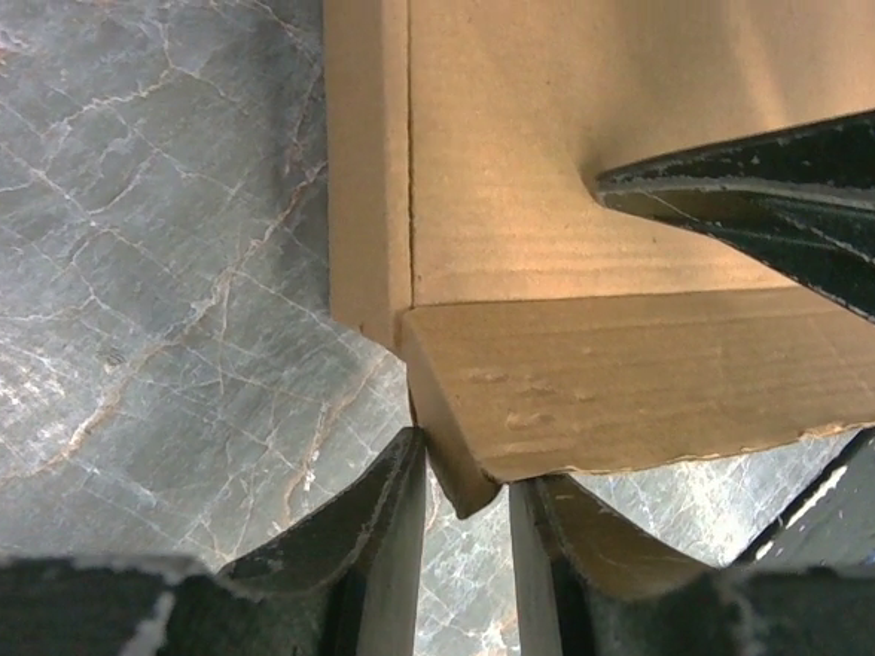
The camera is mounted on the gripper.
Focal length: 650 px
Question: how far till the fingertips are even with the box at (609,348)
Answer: 1.2 cm

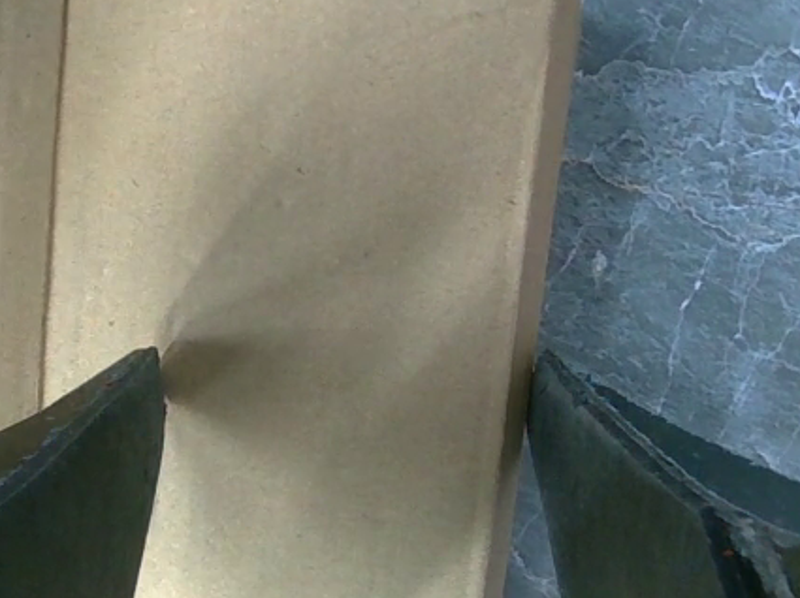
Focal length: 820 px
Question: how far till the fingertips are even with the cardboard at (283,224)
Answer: 1.4 cm

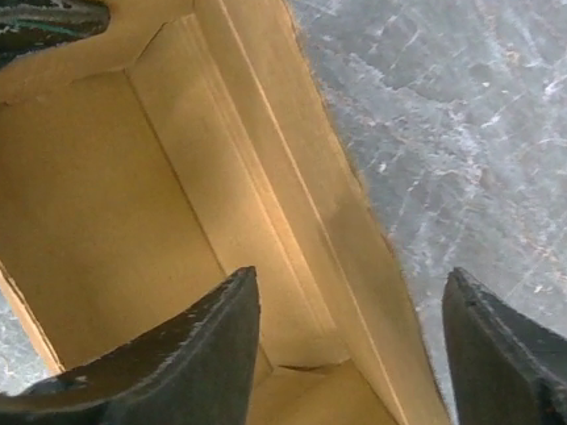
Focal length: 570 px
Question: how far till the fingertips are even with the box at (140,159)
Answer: 10.2 cm

